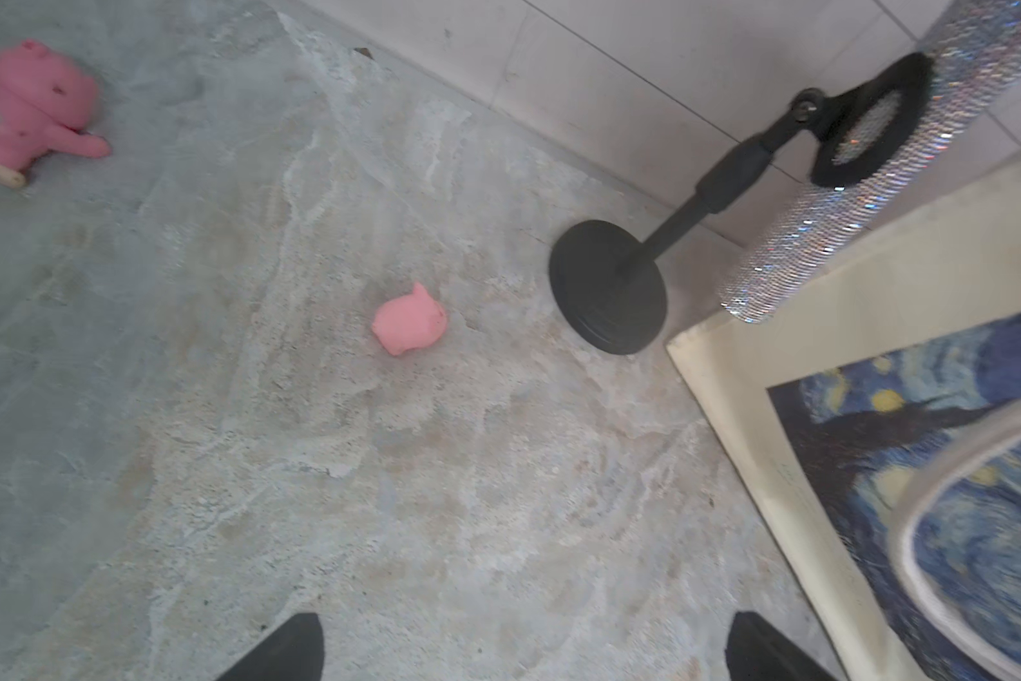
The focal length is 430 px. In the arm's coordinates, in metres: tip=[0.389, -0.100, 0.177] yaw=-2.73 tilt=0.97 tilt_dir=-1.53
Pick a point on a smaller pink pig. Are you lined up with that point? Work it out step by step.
Smaller pink pig: pixel (410, 320)
Where the gripper would land if lowered straight down: (389, 603)
Gap right in the picture: about -0.010 m (as if seen from straight overhead; perspective puts the point's pixel right of the landing spot)
Gap up in the picture: about 0.142 m
Picture right, in the arm's axes = (cos(yaw), sin(yaw)) = (cos(-2.73), sin(-2.73)) = (-0.916, -0.400)
Picture up, in the arm's axes = (-sin(yaw), cos(yaw)) = (0.400, -0.916)
Move = gap right * picture right + gap up * picture up = -0.010 * (-0.916, -0.400) + 0.142 * (0.400, -0.916) = (0.066, -0.126) m
Goal = tip + move = (0.389, -0.100) + (0.066, -0.126) = (0.455, -0.226) m
Distance to move = sqrt(0.066^2 + (-0.126)^2) = 0.142 m
Lined up (within 0.02 m)? 0.142 >= 0.02, so no
